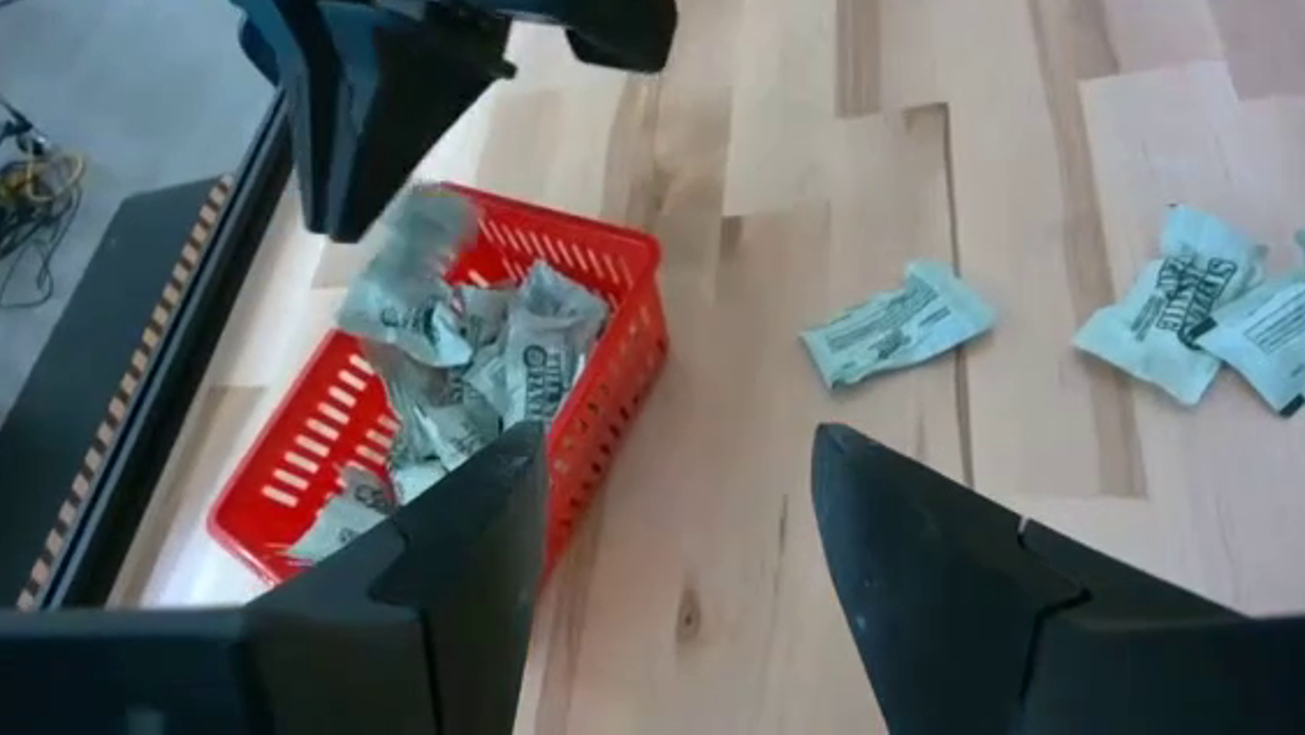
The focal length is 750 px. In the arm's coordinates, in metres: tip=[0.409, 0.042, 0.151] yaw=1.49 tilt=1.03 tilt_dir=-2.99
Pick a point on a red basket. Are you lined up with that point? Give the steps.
Red basket: at (332, 425)
Going straight down, the gripper lands at: (827, 662)
Gap right in the image ≈ -0.164 m
Gap up in the image ≈ 0.087 m
Image right, in the arm's axes = (cos(yaw), sin(yaw)) = (cos(1.49), sin(1.49)) = (0.081, 0.997)
Image up, in the arm's axes = (-sin(yaw), cos(yaw)) = (-0.997, 0.081)
Move = gap right · image right + gap up · image up = -0.164 · (0.081, 0.997) + 0.087 · (-0.997, 0.081) = (-0.100, -0.156) m
New position = tip + move = (0.409, 0.042) + (-0.100, -0.156) = (0.309, -0.114) m
Length of the move = √((-0.100)² + (-0.156)²) = 0.185 m
Lined up (within 0.02 m)? 0.185 ≥ 0.02, so no
